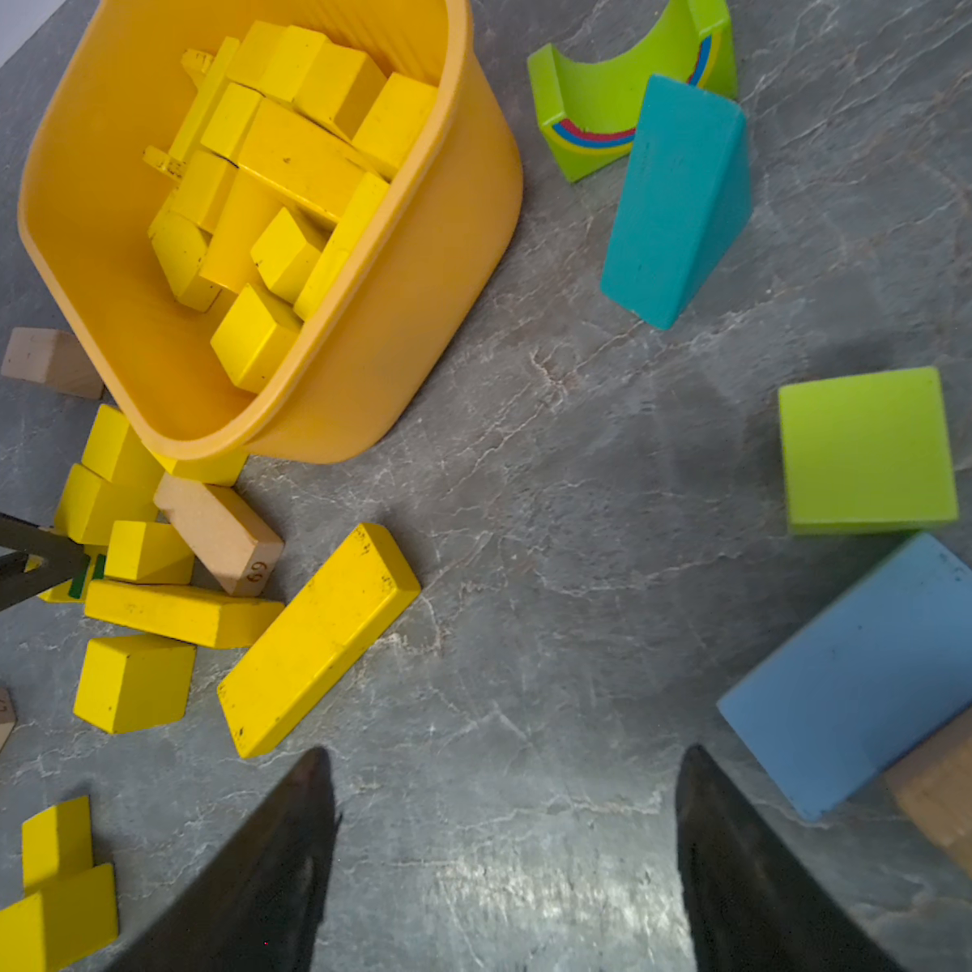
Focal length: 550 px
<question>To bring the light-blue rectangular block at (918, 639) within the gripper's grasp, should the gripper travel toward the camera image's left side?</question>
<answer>no</answer>
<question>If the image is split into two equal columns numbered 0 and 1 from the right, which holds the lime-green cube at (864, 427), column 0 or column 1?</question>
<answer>column 0</answer>
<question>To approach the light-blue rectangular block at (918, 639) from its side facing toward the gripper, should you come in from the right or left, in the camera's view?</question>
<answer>left</answer>
